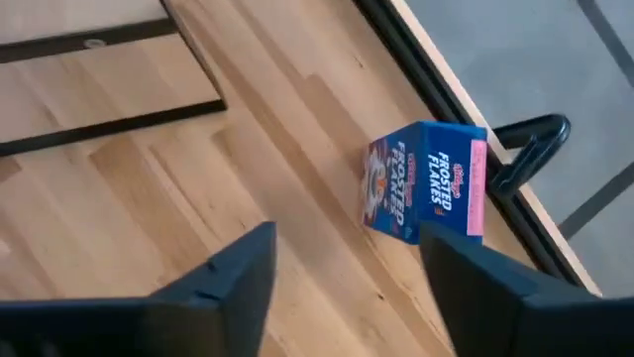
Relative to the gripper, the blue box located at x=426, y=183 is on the right.
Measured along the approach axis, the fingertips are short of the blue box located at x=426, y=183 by 7 centimetres.
